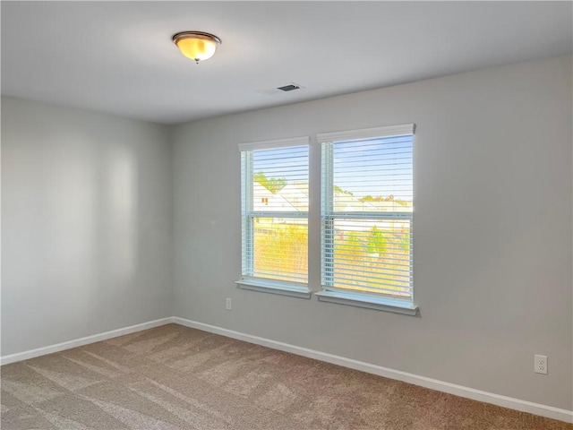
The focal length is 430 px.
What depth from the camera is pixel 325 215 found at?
13.0 feet

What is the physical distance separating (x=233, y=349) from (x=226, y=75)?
103 inches

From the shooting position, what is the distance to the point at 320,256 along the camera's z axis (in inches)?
157

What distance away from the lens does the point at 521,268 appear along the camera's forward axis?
2.97 metres

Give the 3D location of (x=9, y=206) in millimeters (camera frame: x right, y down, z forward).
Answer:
(-2537, -78, 3900)

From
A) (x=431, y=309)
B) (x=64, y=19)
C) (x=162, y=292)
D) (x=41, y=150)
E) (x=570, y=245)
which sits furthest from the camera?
(x=162, y=292)

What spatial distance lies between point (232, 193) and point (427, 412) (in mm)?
2833

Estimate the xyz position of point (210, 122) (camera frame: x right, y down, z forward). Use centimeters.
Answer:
(-86, -105, 484)

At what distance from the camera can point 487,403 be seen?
10.1 feet

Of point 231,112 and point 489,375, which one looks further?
point 231,112

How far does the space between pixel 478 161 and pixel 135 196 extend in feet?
12.0

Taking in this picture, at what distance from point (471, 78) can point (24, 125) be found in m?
3.91

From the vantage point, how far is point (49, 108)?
4172mm

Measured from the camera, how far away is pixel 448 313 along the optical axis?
10.8 ft

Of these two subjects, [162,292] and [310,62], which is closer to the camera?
[310,62]

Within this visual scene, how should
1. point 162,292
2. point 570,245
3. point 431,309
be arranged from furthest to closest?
1. point 162,292
2. point 431,309
3. point 570,245

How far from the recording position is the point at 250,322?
14.8 ft

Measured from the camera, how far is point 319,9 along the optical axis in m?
2.17

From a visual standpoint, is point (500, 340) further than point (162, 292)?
No

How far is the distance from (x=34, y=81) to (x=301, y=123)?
227 cm

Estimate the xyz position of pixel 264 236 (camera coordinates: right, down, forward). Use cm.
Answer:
(-23, 23, 447)

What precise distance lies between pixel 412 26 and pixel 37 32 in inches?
84.4

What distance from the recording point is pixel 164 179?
5227 mm
